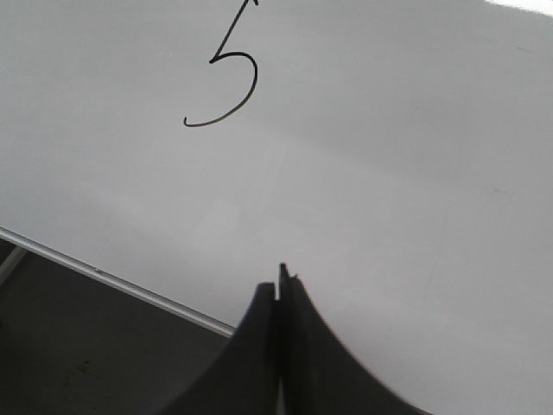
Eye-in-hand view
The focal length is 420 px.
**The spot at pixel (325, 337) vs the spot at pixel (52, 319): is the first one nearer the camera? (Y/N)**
Y

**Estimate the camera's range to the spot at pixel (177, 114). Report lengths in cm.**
41.1 centimetres.

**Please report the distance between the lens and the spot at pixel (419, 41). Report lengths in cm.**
I'd say 40.5 centimetres.

